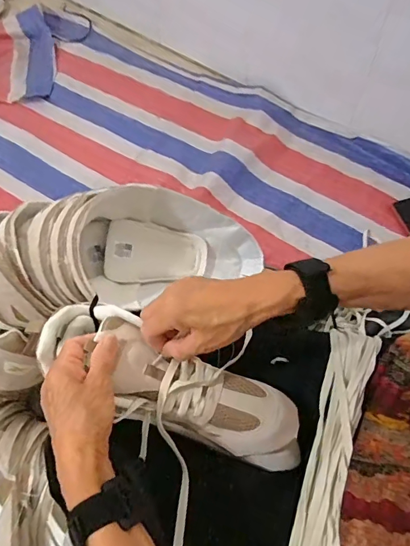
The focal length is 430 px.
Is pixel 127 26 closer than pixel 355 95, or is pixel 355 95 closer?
pixel 355 95

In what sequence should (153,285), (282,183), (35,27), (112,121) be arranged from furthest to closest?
1. (35,27)
2. (112,121)
3. (282,183)
4. (153,285)

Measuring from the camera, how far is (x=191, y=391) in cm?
39.9

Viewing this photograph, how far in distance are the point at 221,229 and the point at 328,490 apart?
0.327m

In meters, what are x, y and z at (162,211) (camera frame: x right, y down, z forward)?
(-0.055, -0.080, 0.556)

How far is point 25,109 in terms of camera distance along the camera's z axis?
3.528ft

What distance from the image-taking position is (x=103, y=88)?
1.104 meters

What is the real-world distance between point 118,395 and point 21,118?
36.03 inches

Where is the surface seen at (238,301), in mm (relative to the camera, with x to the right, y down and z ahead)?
(28, 24, 361)

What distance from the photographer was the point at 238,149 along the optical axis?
0.952 m

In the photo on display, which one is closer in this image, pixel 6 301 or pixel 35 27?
pixel 6 301

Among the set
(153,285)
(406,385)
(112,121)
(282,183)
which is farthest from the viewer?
(112,121)

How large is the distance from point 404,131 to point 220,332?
938mm

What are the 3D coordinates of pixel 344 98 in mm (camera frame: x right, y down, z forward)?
(338, -422, 1030)

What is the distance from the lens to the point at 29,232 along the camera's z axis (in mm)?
507

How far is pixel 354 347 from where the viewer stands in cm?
44.3

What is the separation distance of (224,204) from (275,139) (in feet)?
0.721

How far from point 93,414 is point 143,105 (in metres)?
0.909

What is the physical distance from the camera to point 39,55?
3.851ft

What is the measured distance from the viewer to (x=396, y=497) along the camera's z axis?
1.008 ft

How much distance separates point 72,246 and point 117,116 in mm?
691

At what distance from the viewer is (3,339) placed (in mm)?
505
